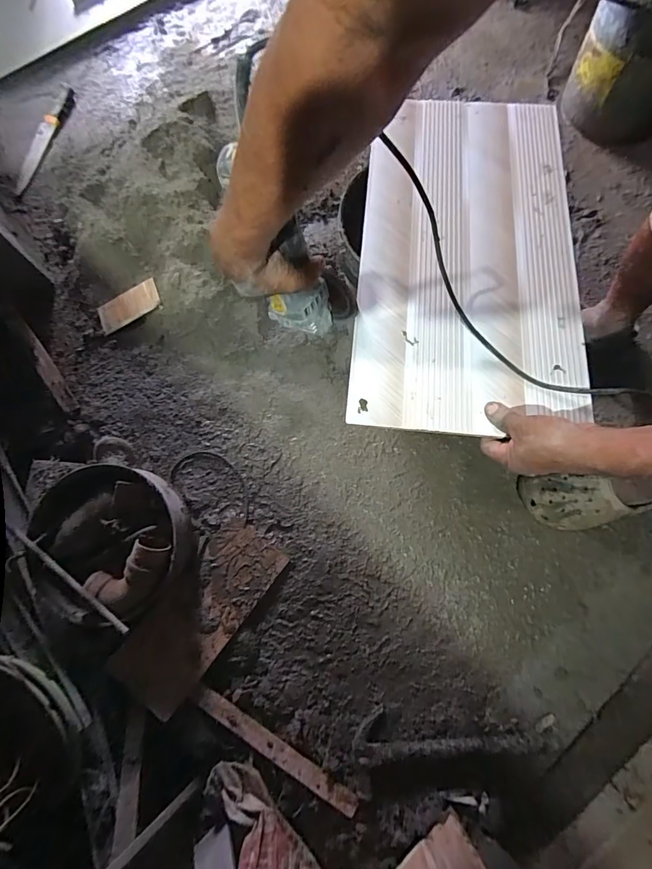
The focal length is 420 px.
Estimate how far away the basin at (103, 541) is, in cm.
78.3
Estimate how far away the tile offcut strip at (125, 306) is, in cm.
98.2
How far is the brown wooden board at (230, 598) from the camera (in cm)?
79.0
